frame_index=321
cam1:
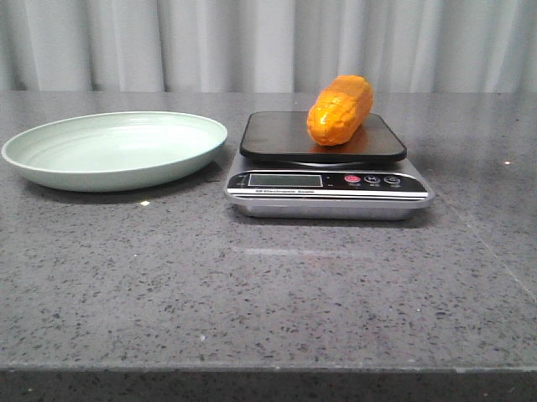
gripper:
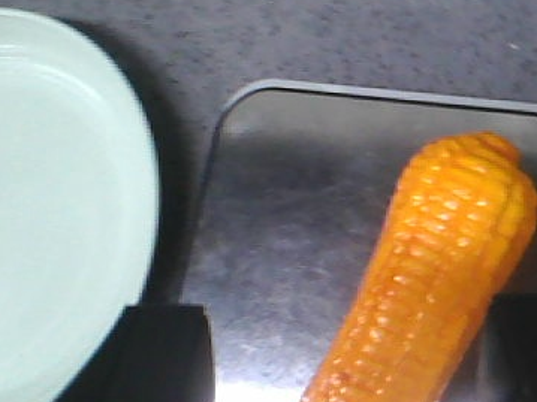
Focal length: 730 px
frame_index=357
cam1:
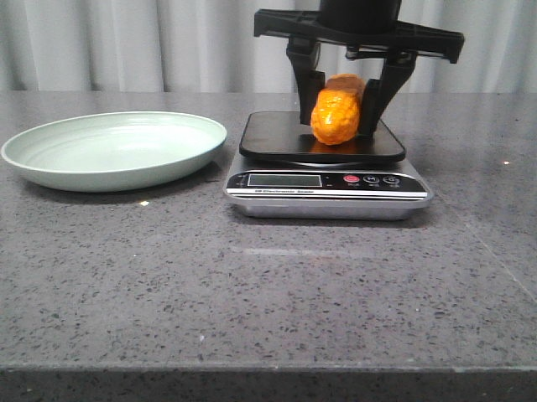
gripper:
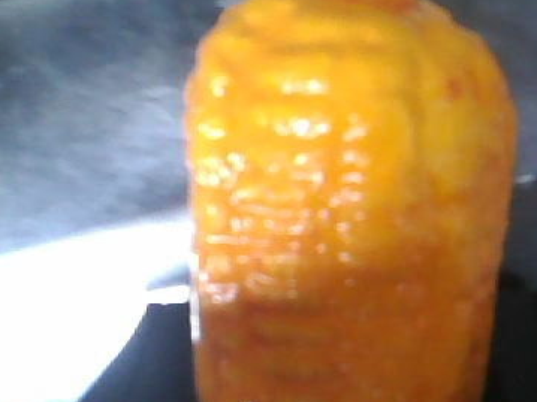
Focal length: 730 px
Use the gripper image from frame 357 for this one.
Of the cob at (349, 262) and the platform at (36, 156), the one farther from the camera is the platform.
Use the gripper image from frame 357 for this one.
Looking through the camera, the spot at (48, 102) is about 0.139m away.
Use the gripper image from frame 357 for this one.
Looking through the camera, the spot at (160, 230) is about 0.141m away.
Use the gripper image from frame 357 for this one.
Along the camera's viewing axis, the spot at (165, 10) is 0.131m out.
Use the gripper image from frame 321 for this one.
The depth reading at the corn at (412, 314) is 0.212m.
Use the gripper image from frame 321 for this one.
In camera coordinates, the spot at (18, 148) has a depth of 0.349m.
